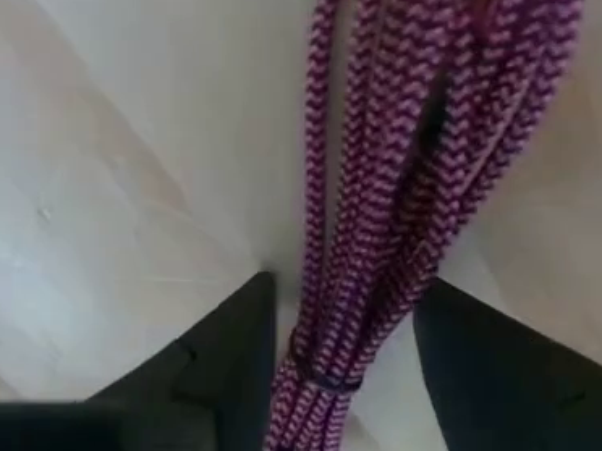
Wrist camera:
Question: Tell me the distance from the camera to the surface at (203, 303). A rough figure will do.
Answer: 11 centimetres.

Question: If I'm looking through this camera, how far away is the surface at (350, 41)? A rough figure will do.
Answer: 8 centimetres.

Question: Quick one: depth of the surface at (16, 71)? A rough figure will do.
Answer: 8 centimetres.

Question: Work out whether the surface at (385, 324) or the surface at (494, 86) is the more distant one.
Answer: The surface at (385, 324).

Question: Could you estimate how much farther the surface at (67, 277) is from the camera than the surface at (489, 81)? A rough figure will do.
Answer: 3 centimetres.

Question: So how far is the surface at (385, 324) from the surface at (494, 86)? A rough figure will do.
Answer: 4 centimetres.

Question: What is the true 3D distance from the surface at (16, 71) to the surface at (203, 303)? A rough figure will do.
Answer: 5 centimetres.

